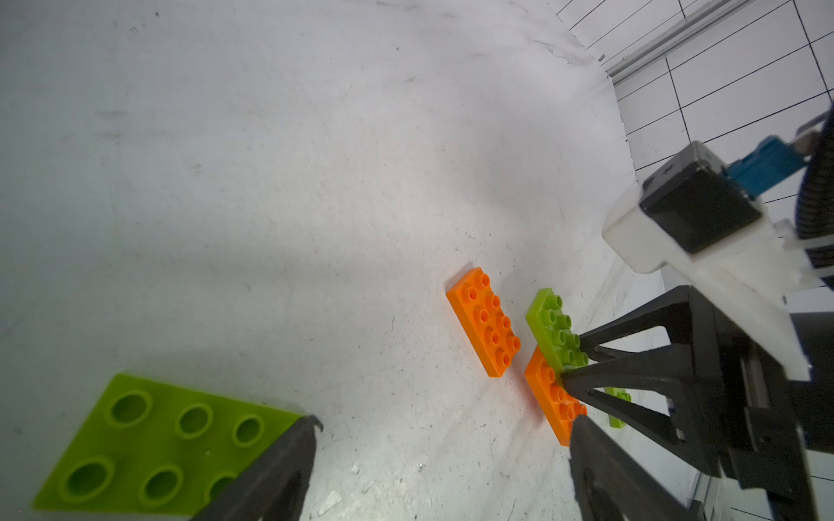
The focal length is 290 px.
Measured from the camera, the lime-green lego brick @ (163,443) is 9 centimeters away.
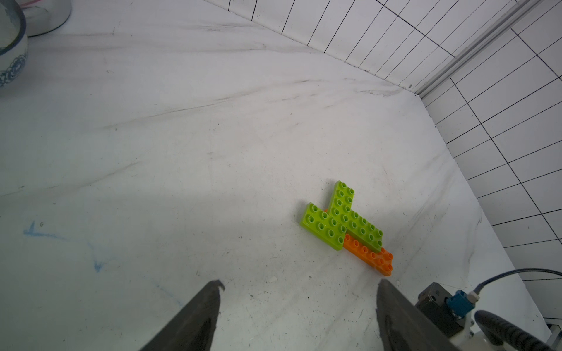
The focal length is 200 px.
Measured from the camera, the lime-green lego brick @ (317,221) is 25 centimeters away.
